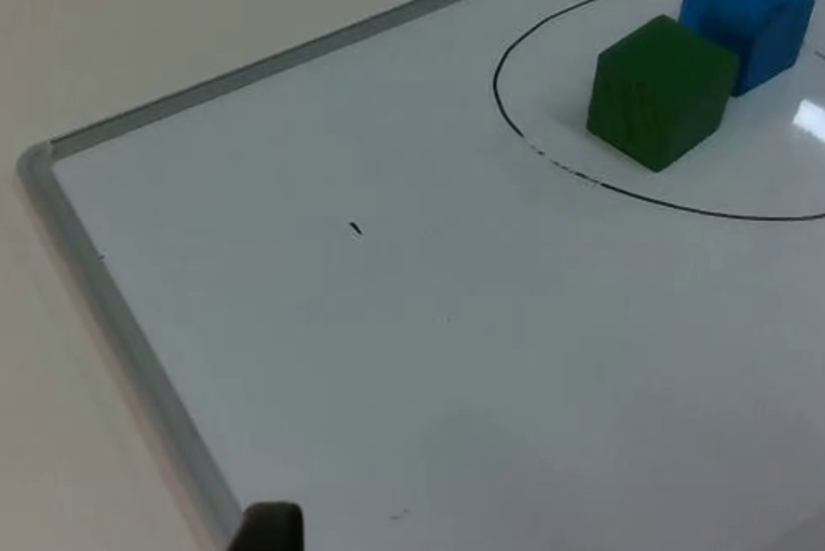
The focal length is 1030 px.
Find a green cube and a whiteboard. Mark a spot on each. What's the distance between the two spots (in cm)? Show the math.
Green cube: at (665, 80), depth ≈ 50.9 cm
Whiteboard: at (546, 378), depth ≈ 46.1 cm
Difference in the image plane ≈ 15.8 cm
Depth difference = 50.9 - 46.1 = 4.8 cm
Total distance = √(difference in the image plane² + depth difference²) = √(15.8² + 4.8²) = 16.5 cm
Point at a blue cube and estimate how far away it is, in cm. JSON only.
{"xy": [748, 4], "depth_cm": 54.3}
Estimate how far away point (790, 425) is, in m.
0.44
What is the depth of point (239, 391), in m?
0.47
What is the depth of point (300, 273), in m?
0.51
